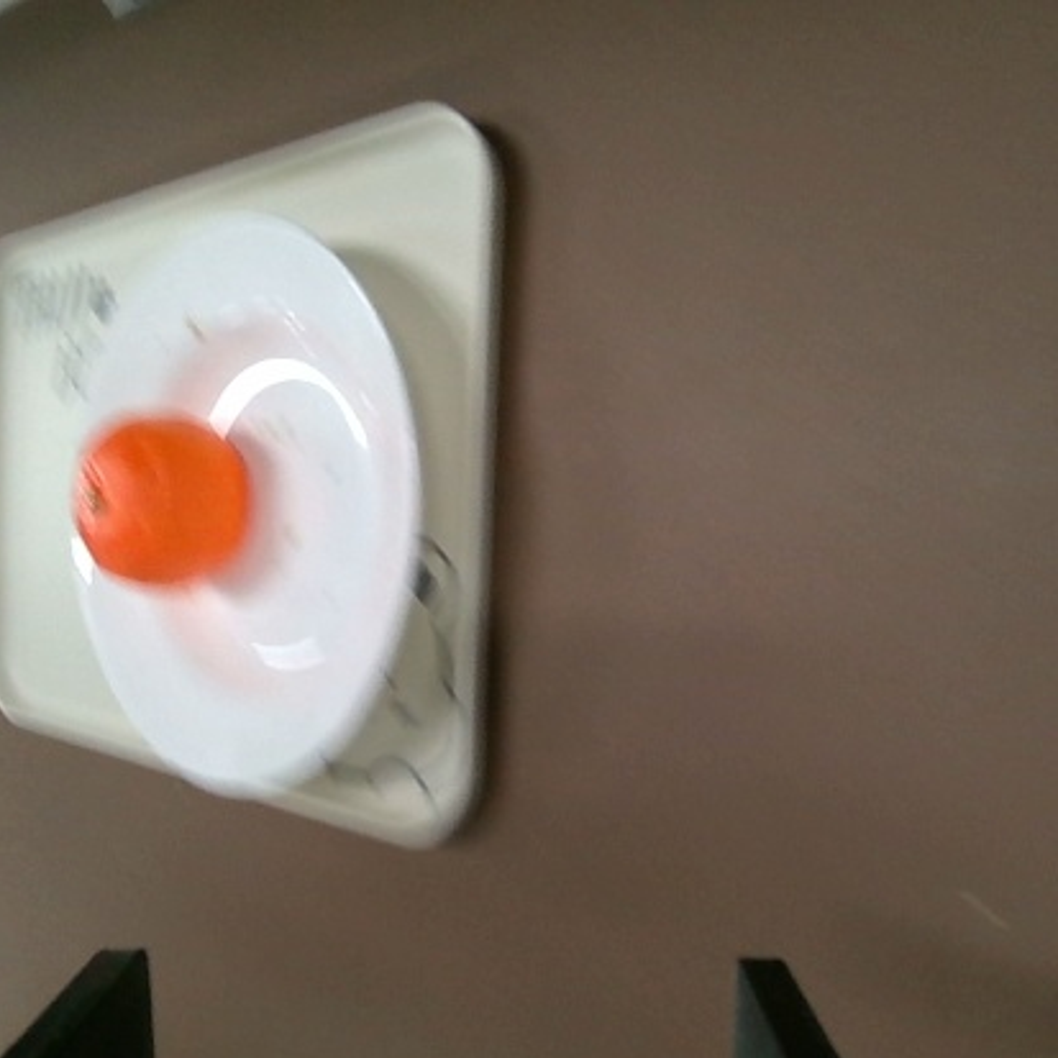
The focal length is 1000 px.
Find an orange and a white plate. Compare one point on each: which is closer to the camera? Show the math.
Orange: pixel (160, 500), depth ~ 40.0 cm
White plate: pixel (244, 672), depth ~ 44.6 cm
Comparison: 40.0 < 44.6
Answer: orange
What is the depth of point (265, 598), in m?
0.44
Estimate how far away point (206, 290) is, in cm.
43.9
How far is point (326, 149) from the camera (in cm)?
39.5
